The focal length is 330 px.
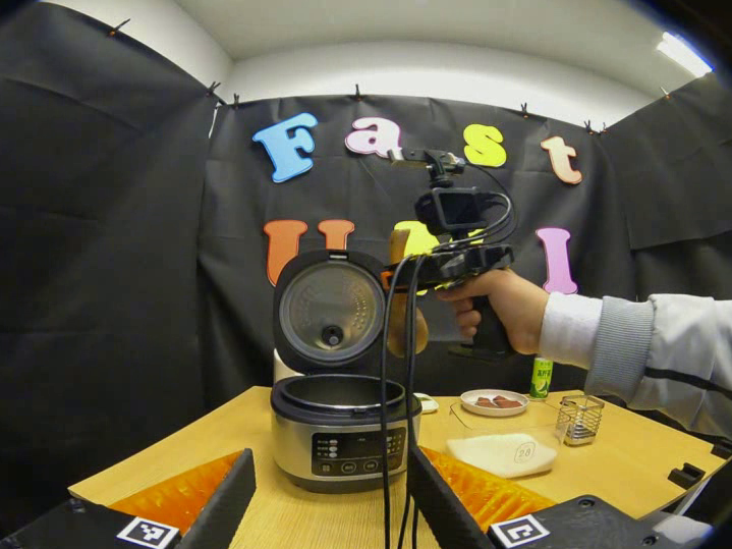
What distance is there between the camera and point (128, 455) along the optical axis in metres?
0.633

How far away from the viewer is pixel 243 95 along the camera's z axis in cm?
127.9

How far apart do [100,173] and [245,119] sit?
0.733m

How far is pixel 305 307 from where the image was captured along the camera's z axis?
552 mm

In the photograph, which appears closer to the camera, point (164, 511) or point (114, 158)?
point (164, 511)

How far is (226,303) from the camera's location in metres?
1.032

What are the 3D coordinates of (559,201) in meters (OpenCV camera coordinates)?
(0.811, -0.374, 1.160)

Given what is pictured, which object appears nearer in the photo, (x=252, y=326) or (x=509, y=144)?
(x=252, y=326)

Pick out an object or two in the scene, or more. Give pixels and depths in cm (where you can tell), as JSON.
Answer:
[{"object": "wooden table", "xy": [300, 530], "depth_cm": 25.1}, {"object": "wooden spoon", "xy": [398, 328]}, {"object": "green bottle", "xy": [542, 379], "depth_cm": 80.6}, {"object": "small plate", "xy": [496, 401]}, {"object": "wire chopstick holder", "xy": [578, 418]}, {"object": "rice cooker", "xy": [342, 442], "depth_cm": 34.3}]

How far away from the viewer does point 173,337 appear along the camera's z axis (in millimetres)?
909

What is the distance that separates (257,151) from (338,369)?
1067mm

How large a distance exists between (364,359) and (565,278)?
93.2cm

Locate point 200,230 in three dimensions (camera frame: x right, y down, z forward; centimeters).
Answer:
(-59.6, -19.7, 106.3)

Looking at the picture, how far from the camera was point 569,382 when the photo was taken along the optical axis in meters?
1.020

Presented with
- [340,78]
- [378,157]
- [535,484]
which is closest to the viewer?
[535,484]

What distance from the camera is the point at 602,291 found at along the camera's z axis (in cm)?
106.7

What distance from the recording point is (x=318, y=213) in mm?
1140

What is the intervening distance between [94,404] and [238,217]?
2.847ft
